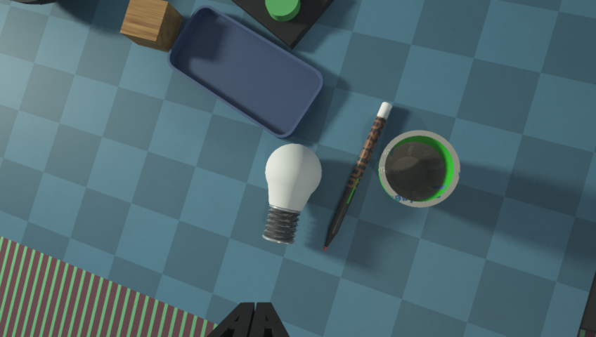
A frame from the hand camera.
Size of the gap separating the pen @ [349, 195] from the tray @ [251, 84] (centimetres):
4.9
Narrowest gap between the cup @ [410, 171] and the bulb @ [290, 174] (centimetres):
4.3
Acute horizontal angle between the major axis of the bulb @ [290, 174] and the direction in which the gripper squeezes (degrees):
77
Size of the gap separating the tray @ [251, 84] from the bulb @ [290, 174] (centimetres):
1.1
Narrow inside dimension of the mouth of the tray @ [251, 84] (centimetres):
6.0
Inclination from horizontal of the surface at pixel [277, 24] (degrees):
2
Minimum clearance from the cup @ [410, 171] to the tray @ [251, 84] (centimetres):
7.3
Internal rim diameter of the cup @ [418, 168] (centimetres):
4.2
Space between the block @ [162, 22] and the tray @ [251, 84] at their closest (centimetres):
0.4
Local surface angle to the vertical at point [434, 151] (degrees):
6
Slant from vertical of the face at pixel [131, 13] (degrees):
90
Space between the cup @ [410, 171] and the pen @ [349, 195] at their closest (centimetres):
1.4
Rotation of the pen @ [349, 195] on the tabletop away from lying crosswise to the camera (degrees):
66
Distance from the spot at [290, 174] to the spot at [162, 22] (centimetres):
17.4
